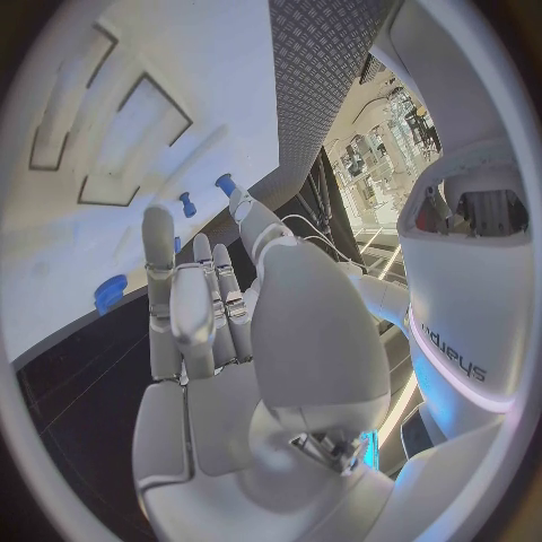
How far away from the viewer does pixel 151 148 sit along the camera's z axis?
0.061 metres

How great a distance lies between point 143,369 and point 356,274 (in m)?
1.079

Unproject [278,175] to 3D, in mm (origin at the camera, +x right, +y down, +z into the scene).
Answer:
(27, -162, 302)

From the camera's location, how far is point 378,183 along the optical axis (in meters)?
2.629

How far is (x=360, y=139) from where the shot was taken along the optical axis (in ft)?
7.925

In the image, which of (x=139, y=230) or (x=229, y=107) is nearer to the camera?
(x=229, y=107)

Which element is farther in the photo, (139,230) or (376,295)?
(376,295)

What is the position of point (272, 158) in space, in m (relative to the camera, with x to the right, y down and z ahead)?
(0.011, -0.141, 0.215)

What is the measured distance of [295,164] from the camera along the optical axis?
293 millimetres

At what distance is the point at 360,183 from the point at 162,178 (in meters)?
4.153

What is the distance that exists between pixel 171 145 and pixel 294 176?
358 mm

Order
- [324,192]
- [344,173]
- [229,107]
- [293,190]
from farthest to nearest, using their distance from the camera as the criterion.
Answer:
[344,173]
[324,192]
[293,190]
[229,107]

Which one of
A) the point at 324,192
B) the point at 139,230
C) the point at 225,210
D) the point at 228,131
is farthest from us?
the point at 324,192

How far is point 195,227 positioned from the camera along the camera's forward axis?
0.843 ft

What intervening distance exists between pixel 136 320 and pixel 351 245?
6.229 feet

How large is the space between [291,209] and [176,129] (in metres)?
0.693

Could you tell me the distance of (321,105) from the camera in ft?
0.457

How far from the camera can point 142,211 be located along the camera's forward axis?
0.388 ft

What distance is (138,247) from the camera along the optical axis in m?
0.161

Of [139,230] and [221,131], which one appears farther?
[139,230]

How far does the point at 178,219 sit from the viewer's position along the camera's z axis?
0.595 ft

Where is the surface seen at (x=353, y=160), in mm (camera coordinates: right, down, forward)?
(2017, -1998, 2791)

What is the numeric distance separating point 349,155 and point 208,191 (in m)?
3.869
